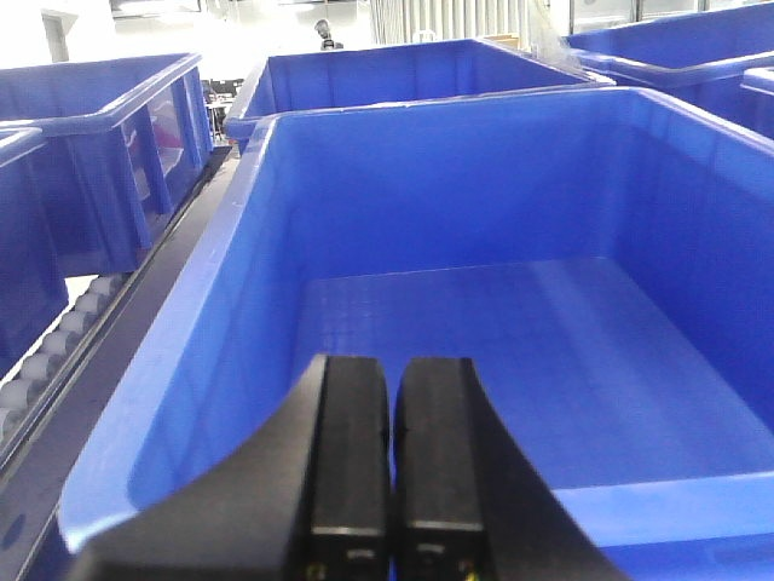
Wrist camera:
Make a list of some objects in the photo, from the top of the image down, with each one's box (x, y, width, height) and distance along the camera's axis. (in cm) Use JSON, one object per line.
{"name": "blue plastic bin", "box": [567, 2, 207, 126], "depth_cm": 92.3}
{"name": "blue plastic bin", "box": [225, 39, 387, 112], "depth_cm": 93.1}
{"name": "blue plastic bin", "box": [0, 54, 212, 222], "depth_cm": 63.3}
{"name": "blue plastic bin", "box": [741, 68, 33, 70], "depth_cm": 51.9}
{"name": "blue plastic bin", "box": [59, 88, 715, 493], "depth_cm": 55.5}
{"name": "roller conveyor", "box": [0, 148, 238, 433], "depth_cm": 38.9}

